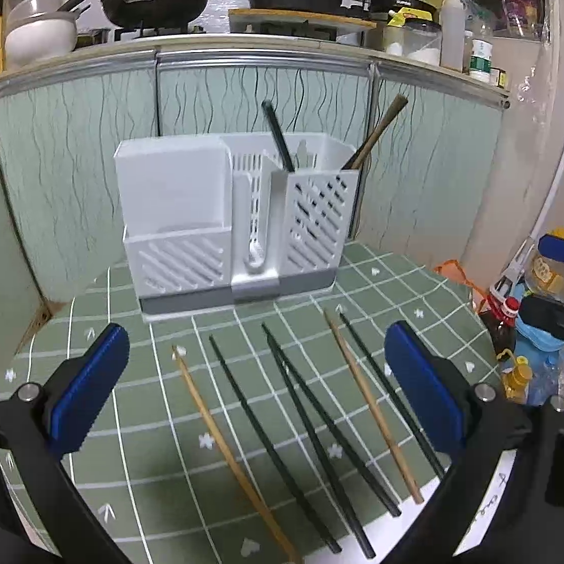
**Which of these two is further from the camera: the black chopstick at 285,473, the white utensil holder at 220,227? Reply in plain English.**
As for the black chopstick at 285,473 and the white utensil holder at 220,227, the farther away is the white utensil holder.

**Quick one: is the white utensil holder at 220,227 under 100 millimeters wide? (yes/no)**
No

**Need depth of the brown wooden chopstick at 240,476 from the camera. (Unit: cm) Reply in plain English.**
Along the camera's viewing axis, the brown wooden chopstick at 240,476 is 19.2 centimeters out.

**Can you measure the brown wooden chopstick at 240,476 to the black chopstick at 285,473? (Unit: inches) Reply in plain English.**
A straight line from the brown wooden chopstick at 240,476 to the black chopstick at 285,473 would be 1.4 inches long.

